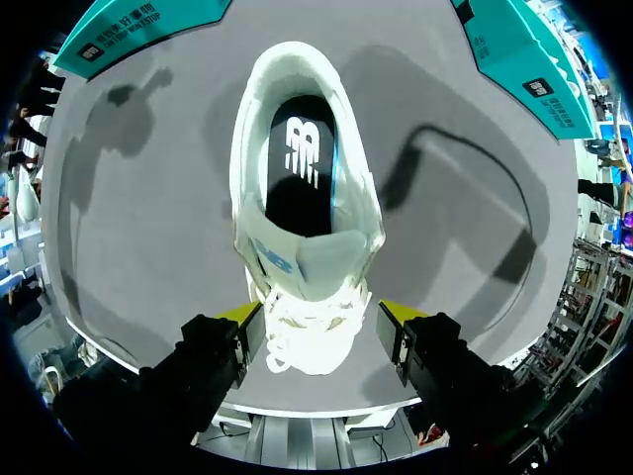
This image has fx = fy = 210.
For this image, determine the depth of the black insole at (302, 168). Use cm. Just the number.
16

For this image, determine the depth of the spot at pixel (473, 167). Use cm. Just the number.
22

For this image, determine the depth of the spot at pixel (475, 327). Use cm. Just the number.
26

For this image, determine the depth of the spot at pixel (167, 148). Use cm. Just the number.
19

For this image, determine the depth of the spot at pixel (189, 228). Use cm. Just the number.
20

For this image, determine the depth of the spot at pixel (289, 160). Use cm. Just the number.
16

